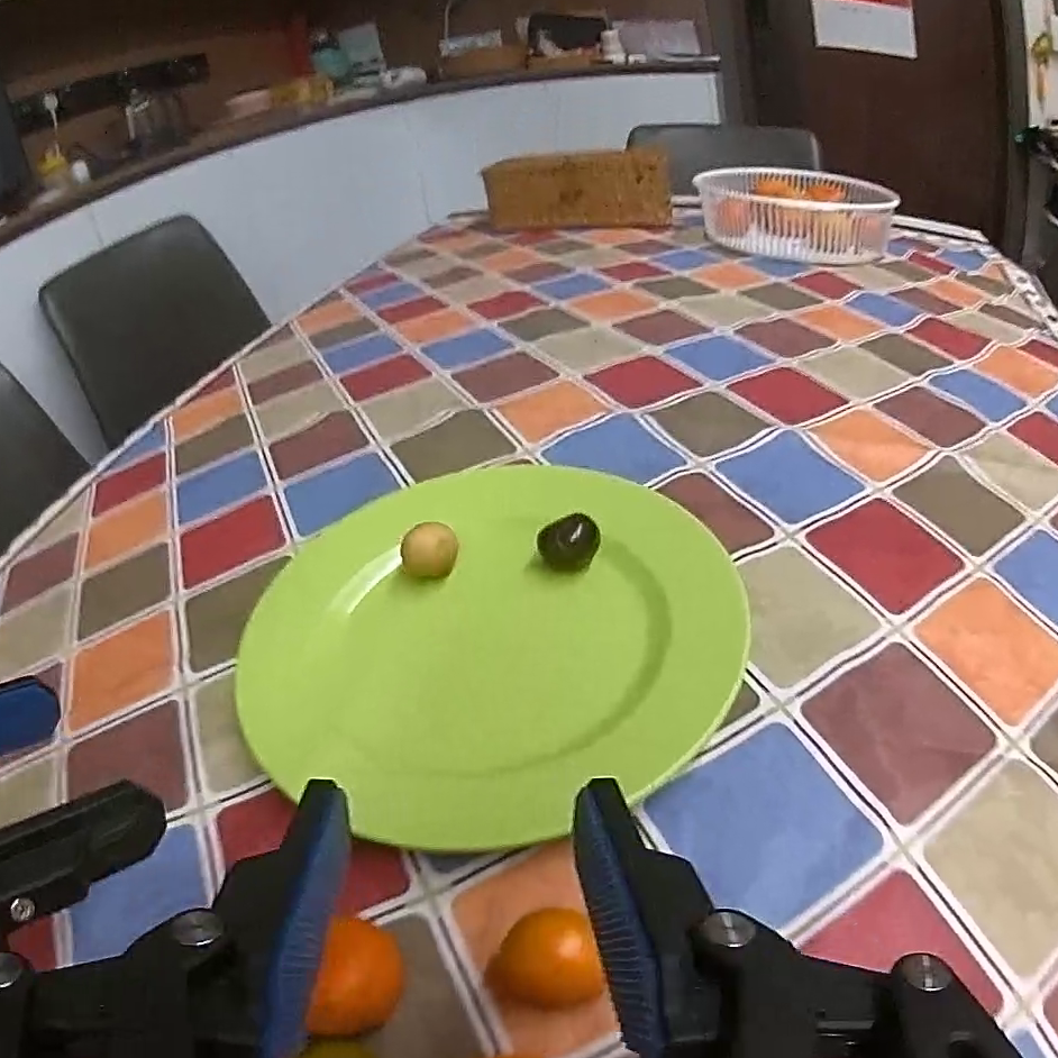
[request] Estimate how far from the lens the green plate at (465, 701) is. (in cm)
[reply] 28.0 cm
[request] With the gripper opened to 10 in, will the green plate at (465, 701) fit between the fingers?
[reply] yes
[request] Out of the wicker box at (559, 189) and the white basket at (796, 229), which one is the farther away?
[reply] the wicker box
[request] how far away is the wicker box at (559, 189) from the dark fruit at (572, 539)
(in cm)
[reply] 73.3 cm
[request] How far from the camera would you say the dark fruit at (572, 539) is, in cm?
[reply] 30.9 cm
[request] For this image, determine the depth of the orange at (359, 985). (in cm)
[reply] 17.7 cm
